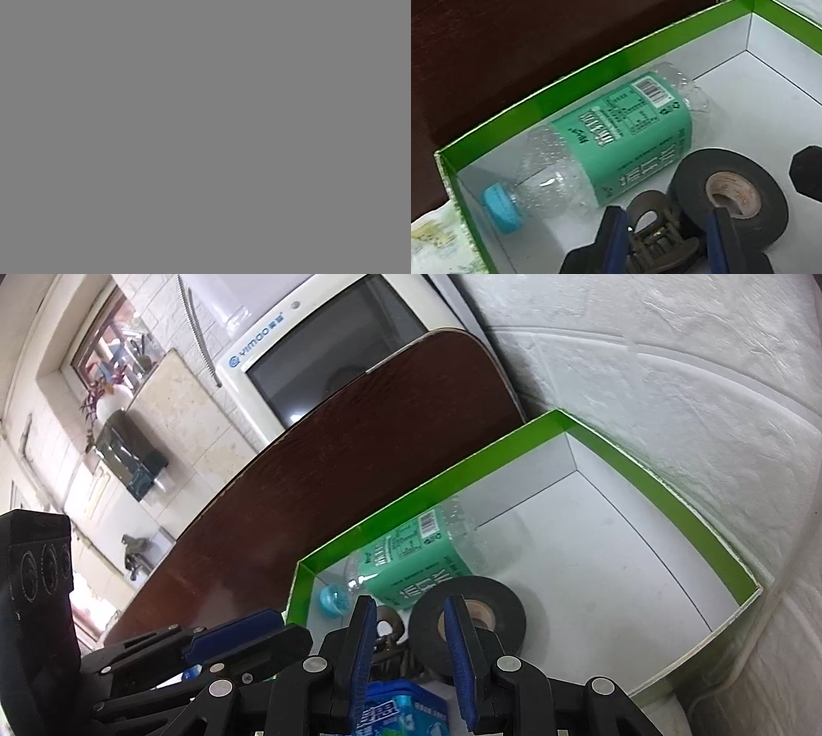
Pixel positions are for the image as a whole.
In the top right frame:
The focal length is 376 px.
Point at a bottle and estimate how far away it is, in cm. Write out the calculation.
Position in the image: (610, 145)
Endpoints: (574, 110), (618, 194)
Apparent span = sqrt((618 - 574)^2 + (194 - 110)^2) = 95 px
Actual span ≈ 5.8 cm
Depth = focal length * actual span / apparent span = 376 * 5.8 / 95 = 23.0 cm
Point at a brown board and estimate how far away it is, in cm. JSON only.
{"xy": [426, 65], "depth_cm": 16.8}
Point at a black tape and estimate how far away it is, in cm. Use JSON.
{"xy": [730, 195], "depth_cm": 21.5}
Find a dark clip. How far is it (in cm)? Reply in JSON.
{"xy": [654, 244], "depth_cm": 17.9}
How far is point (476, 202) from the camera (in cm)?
20.9
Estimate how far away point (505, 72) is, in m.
0.208
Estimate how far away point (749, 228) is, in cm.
20.0
